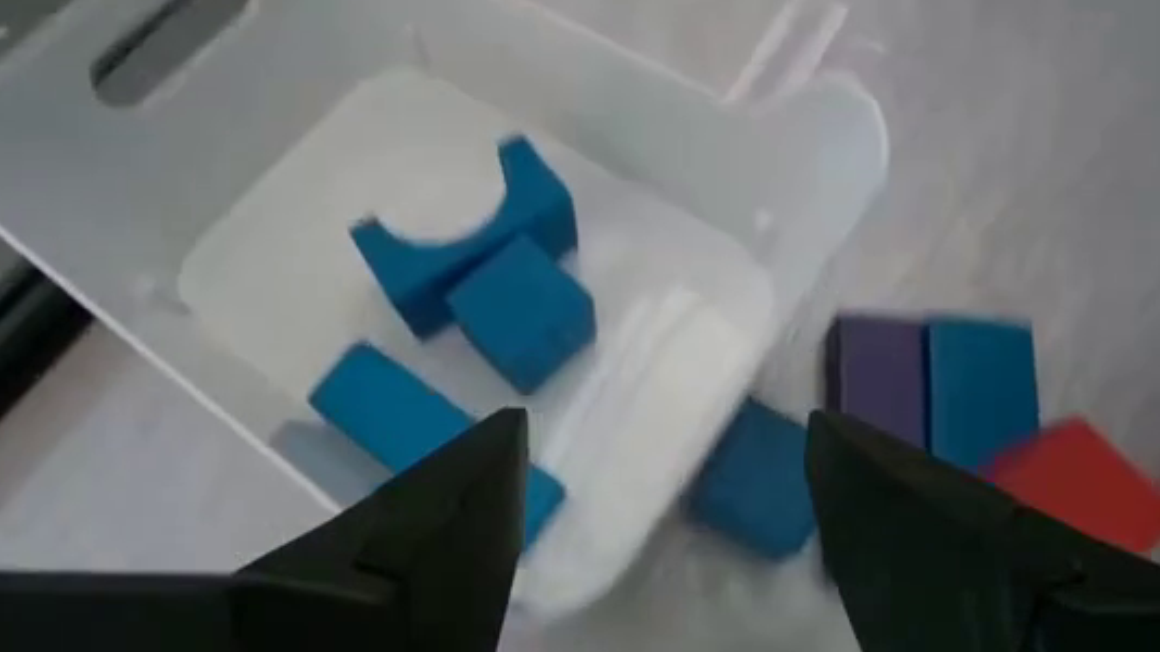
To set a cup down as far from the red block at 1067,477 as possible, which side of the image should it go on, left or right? left
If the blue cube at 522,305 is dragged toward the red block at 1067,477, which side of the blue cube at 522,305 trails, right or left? left
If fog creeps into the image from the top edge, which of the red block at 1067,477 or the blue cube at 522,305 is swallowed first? the blue cube
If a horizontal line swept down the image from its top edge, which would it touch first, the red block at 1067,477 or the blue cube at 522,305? the blue cube
